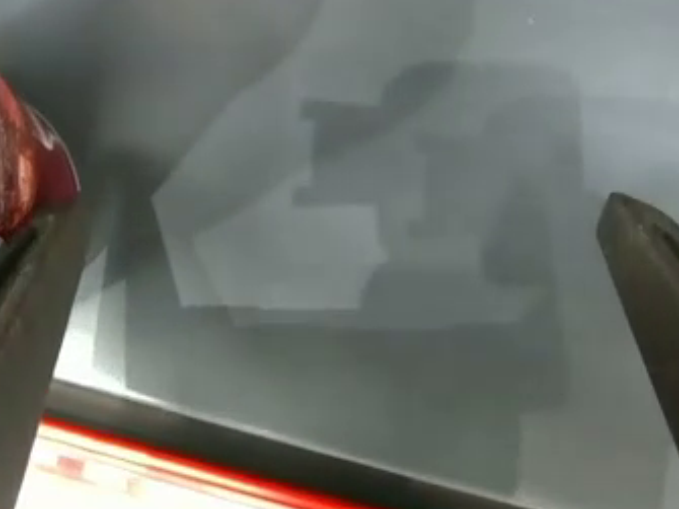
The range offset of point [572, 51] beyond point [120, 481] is 2.3 cm.
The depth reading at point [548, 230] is 16.0 cm.
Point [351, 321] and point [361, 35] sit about 6.9 cm from each other.
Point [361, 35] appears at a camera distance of 16.2 cm.
